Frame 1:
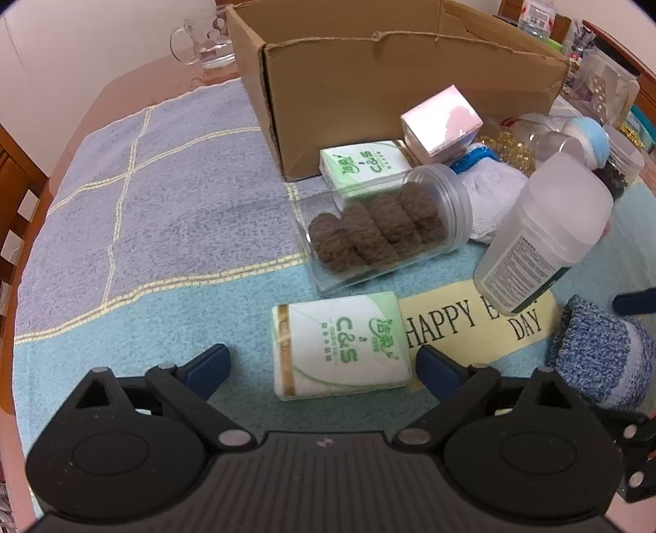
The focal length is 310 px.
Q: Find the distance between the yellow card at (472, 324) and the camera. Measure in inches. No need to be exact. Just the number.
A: 6
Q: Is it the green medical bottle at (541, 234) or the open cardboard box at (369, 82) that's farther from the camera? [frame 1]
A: open cardboard box
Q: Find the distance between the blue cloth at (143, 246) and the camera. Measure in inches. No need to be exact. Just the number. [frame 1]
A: 7
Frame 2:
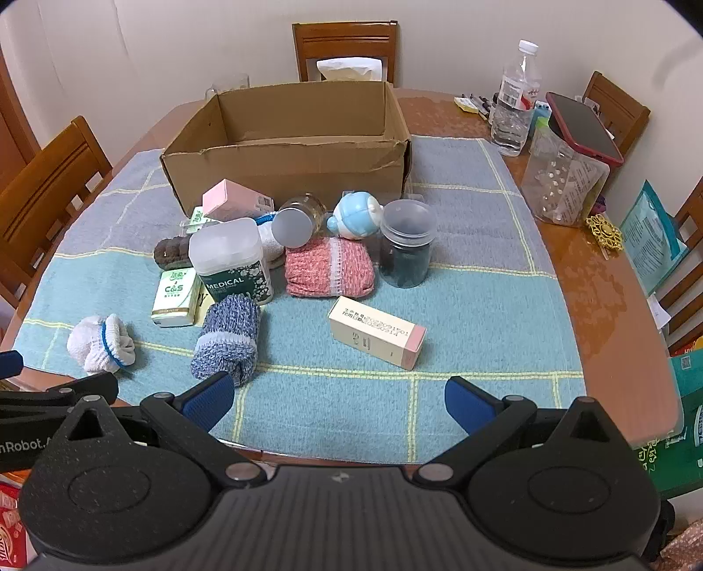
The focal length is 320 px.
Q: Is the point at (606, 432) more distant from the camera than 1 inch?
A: Yes
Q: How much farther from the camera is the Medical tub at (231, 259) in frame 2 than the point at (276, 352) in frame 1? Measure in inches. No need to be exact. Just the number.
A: 5
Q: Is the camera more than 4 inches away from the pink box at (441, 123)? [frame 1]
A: Yes
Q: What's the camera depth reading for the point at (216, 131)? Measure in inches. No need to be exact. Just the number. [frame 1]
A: 10
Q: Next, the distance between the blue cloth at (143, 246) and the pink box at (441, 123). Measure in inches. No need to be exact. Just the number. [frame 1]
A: 8
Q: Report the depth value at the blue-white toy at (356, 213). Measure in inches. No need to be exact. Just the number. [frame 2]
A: 11
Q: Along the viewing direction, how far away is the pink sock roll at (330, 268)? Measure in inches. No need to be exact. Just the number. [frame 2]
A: 12
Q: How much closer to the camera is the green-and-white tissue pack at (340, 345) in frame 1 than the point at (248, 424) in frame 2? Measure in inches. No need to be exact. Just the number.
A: 5
